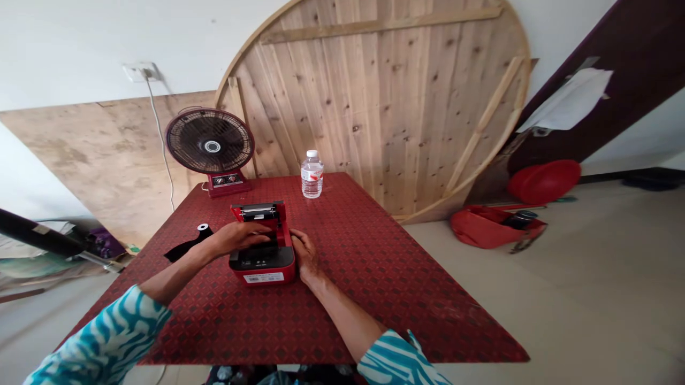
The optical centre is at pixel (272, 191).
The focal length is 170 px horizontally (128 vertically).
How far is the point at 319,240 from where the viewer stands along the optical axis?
45.3 centimetres

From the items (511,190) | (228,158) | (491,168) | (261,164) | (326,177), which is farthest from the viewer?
(511,190)

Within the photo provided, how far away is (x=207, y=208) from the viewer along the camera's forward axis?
64.2cm

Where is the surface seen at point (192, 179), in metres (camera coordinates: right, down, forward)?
(-0.476, -0.093, 1.022)

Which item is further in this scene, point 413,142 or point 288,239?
point 413,142

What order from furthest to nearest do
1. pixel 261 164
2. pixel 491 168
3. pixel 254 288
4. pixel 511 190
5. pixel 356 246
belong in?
pixel 511 190
pixel 491 168
pixel 261 164
pixel 356 246
pixel 254 288

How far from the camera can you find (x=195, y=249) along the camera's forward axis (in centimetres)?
28.7

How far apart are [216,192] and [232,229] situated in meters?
0.46

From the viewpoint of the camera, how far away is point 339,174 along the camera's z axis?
0.76 meters

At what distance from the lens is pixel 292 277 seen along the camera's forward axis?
33.8 centimetres

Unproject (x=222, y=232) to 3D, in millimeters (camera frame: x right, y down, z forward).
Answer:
(-88, 98, 302)

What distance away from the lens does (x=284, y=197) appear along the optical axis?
2.132 ft

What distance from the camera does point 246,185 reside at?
0.76 meters

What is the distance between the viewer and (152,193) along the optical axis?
3.373ft

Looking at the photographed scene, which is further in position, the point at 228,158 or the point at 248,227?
the point at 228,158

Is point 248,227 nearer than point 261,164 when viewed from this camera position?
Yes

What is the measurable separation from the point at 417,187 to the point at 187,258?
1.37m

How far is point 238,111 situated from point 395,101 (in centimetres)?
72.5

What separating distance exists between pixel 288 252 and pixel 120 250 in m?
1.59

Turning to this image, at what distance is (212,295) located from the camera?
34.6cm

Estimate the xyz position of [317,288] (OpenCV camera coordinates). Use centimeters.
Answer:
(8.2, 23.2, 30.7)

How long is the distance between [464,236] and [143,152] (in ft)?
7.12

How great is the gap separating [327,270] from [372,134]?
0.88m
